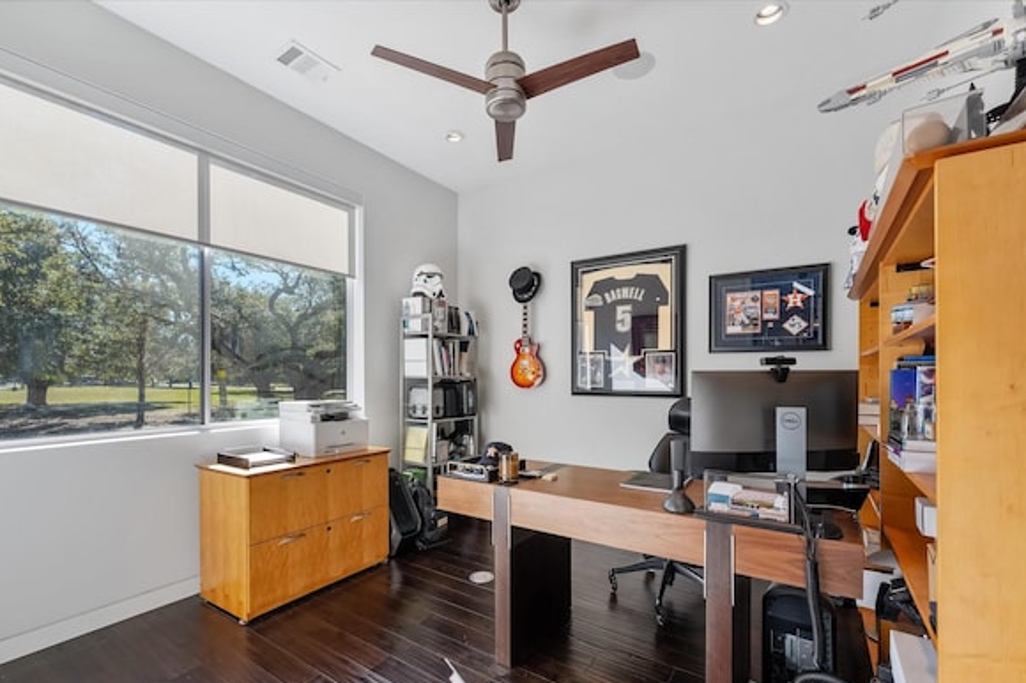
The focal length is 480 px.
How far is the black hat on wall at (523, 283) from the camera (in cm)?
417.6
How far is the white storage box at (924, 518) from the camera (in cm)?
123.7
